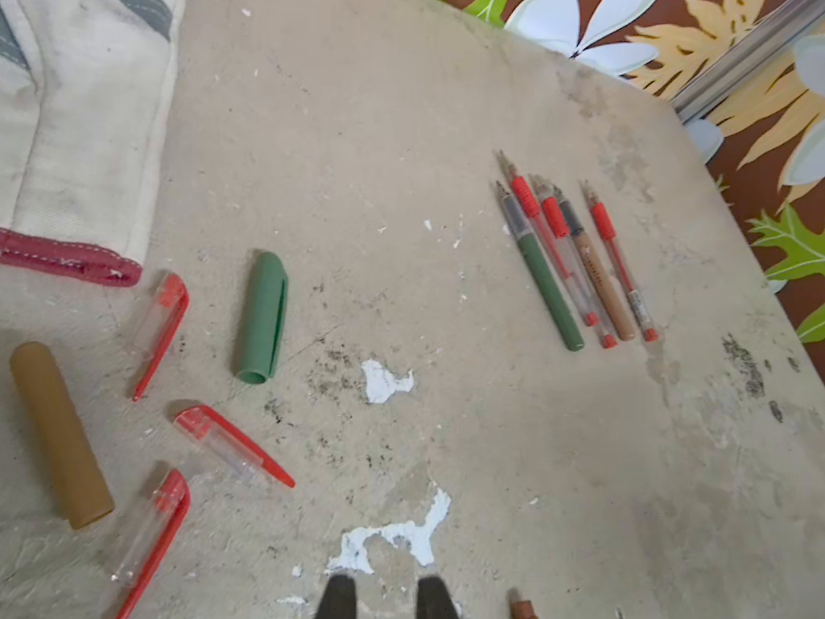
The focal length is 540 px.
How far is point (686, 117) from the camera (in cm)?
73.9
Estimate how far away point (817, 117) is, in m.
0.64
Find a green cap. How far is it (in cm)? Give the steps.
Location: (261, 332)
Opposite edges: (253, 384), (272, 253)
Span in pixels = √((272 − 253)² + (384 − 253)²) = 132 px
Physical span ≈ 5.8 cm
Distance from the camera = focal length × physical span / span in pixels = 540 × 5.8 / 132 = 23.7 cm
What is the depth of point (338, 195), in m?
0.30
